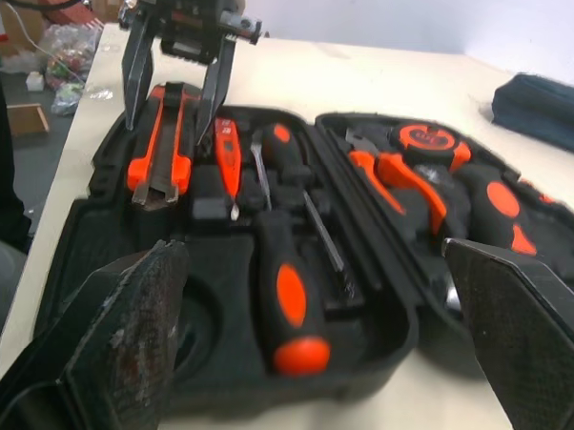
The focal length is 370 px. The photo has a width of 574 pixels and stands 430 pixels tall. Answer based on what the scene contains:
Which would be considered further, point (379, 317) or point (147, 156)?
point (147, 156)

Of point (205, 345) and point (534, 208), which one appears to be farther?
point (534, 208)

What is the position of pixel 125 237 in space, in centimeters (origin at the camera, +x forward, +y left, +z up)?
(17.8, 7.6, -1.1)

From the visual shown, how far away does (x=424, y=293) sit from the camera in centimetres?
16.0

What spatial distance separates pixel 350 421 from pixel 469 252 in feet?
0.288

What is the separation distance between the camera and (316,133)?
11.00 inches

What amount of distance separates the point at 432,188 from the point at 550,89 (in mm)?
315

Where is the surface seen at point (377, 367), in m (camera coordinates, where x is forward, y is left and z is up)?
(0.129, -0.031, -0.053)

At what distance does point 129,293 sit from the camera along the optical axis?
66mm

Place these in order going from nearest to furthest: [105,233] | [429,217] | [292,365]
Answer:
[292,365], [105,233], [429,217]

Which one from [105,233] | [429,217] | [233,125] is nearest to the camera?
[105,233]

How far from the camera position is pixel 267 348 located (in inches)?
5.43

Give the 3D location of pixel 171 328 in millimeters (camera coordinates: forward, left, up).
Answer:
(84, 26, -25)

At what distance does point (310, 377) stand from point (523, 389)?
0.072 metres

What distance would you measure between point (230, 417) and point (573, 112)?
0.482m

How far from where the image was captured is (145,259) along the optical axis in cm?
7.9

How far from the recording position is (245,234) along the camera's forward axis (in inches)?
7.54

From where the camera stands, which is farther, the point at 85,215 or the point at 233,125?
the point at 233,125

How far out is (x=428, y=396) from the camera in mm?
151

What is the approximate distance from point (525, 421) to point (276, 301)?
93 mm

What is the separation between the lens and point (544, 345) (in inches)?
2.42

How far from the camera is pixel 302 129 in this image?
0.288 metres
